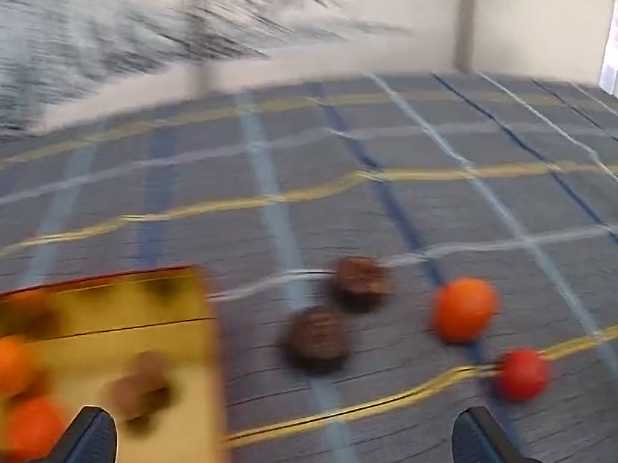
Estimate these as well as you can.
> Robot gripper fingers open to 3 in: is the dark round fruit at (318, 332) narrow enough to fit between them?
yes
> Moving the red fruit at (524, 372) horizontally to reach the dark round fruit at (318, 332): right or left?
left
